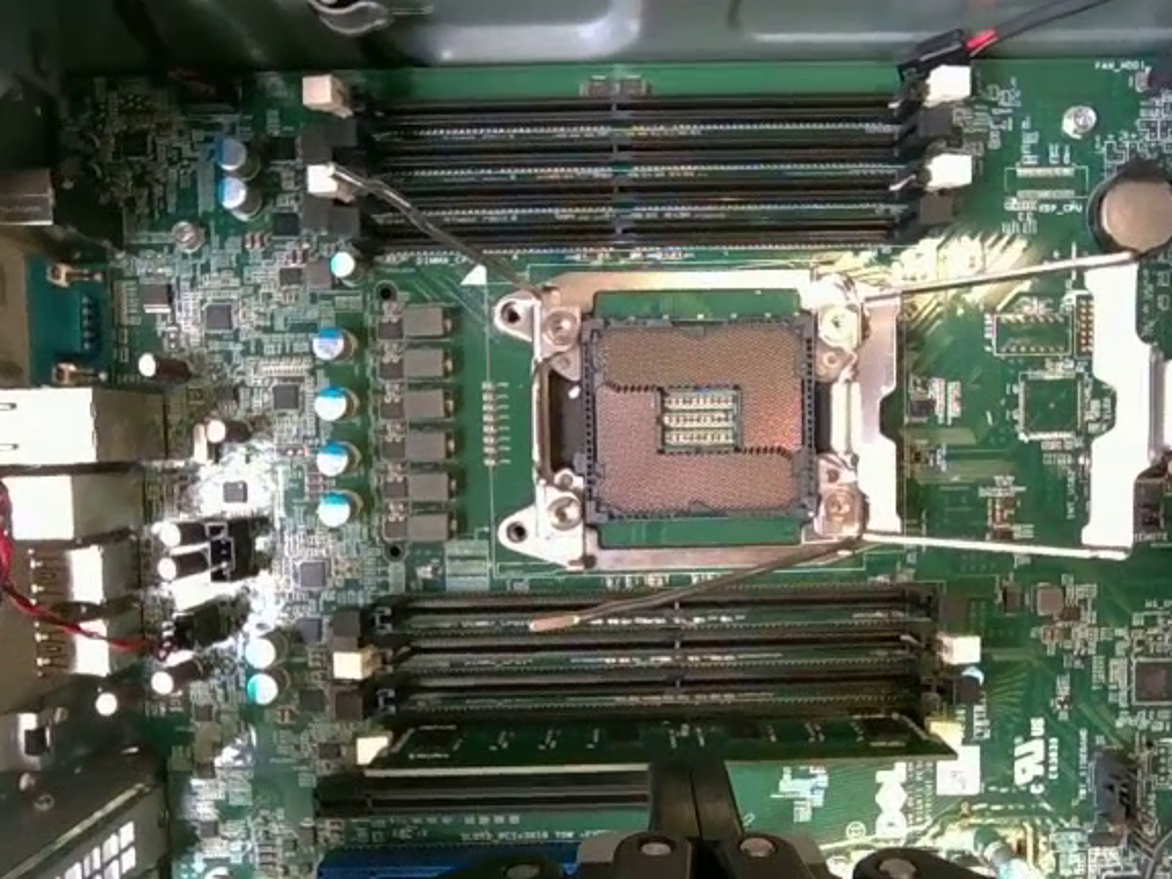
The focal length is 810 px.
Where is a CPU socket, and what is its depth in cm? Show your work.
Position in the image: (696, 415)
Opposite edges: (534, 422), (877, 417)
Size in pixels = sqrt((877 - 534)^2 + (422 - 417)^2) = 343 px
True size: about 8.5 cm
Depth = focal length * true size / size in pixels = 810 * 8.5 / 343 = 20.1 cm
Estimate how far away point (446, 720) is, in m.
0.208
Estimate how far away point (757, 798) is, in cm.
21.4
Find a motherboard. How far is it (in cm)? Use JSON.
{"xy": [473, 497], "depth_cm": 20.9}
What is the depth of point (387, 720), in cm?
20.7
